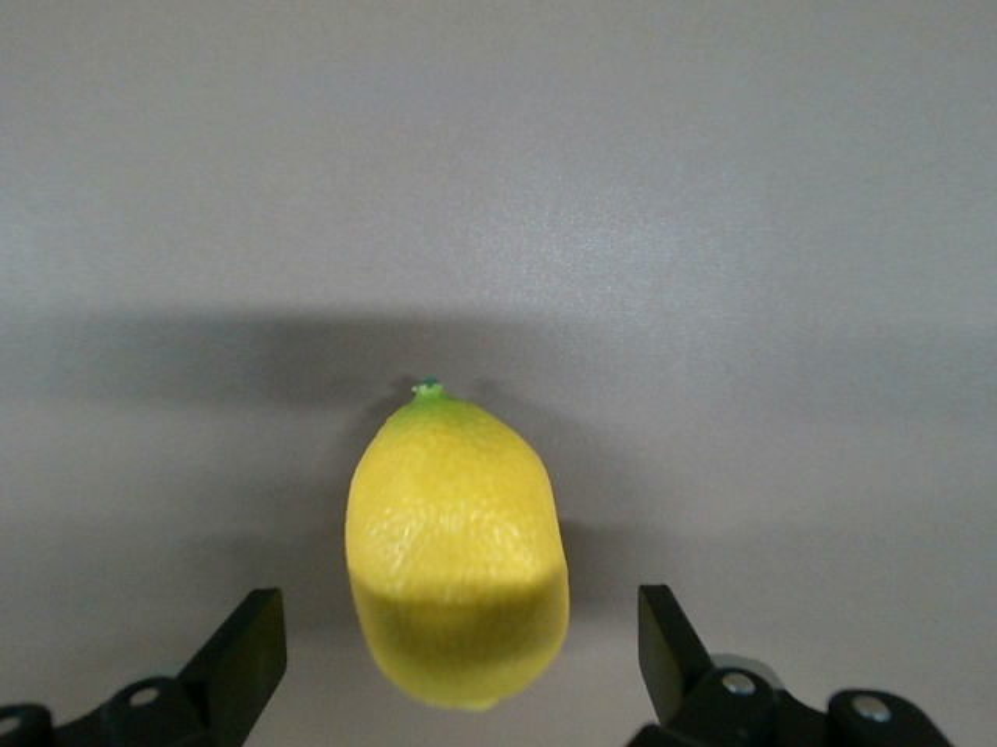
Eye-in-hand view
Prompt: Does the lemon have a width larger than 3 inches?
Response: no

